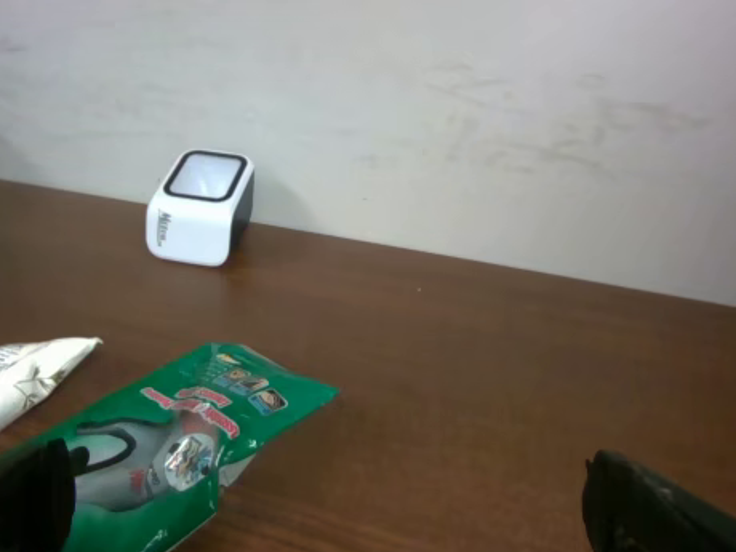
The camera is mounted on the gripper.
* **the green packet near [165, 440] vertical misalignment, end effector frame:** Down 0.131 m.
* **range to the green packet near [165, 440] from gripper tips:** 0.223 m.
